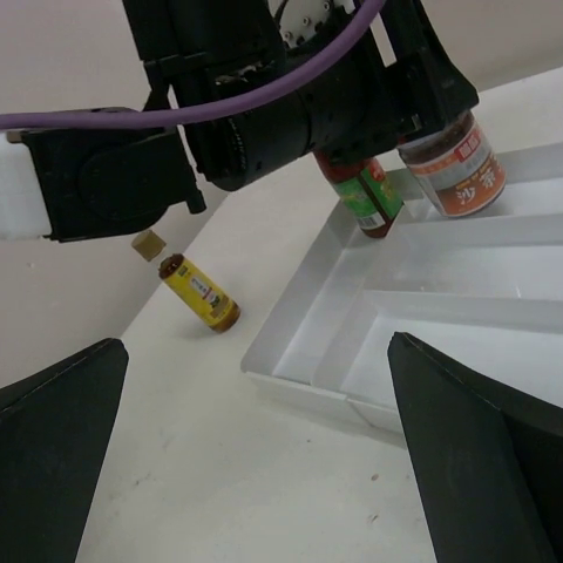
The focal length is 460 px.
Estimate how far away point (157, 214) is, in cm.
25.0
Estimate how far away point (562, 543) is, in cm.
6.3
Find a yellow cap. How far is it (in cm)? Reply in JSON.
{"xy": [148, 243], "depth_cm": 49.9}
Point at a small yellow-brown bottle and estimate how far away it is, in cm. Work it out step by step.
Position in the image: (218, 311)
Endpoints: (174, 291), (197, 268)
Size in pixels = sqrt((197 - 174)^2 + (291 - 268)^2) = 33 px
Actual size: about 3.7 cm
Depth = focal length * actual size / size in pixels = 460 * 3.7 / 33 = 51.6 cm
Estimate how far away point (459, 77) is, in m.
0.311
